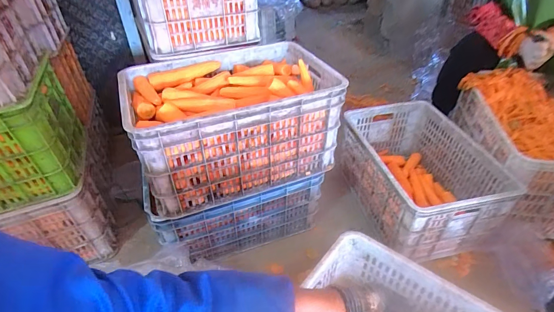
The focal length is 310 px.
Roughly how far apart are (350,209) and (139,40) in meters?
1.12

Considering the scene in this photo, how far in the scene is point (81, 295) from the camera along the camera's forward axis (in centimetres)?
28.7

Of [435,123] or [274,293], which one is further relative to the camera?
[435,123]

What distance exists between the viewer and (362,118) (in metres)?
1.23

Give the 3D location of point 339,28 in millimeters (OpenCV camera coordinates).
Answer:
(537, -1099, 2684)

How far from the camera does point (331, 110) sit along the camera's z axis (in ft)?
2.61

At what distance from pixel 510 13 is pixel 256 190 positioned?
116.4 cm

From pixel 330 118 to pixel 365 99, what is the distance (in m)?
1.08

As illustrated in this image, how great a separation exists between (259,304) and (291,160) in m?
0.51

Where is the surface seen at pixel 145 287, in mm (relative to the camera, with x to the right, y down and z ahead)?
(-148, 147, 351)

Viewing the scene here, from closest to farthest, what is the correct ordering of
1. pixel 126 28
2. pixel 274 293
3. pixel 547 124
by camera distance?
1. pixel 274 293
2. pixel 547 124
3. pixel 126 28

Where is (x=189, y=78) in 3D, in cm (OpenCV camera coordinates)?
(-25.6, -22.6, 91.6)

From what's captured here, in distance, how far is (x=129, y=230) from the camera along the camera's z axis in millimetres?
1081

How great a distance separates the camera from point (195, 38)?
99.8 centimetres

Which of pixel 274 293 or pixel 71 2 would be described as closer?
pixel 274 293

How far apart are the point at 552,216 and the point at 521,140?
0.27 m

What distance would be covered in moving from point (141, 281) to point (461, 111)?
4.653 feet

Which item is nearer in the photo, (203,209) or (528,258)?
(203,209)

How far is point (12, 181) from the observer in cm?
77.5

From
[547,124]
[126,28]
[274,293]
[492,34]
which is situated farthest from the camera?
[126,28]

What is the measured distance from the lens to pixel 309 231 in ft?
3.62

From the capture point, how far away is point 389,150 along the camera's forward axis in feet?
4.49

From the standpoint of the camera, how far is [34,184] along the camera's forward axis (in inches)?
31.60
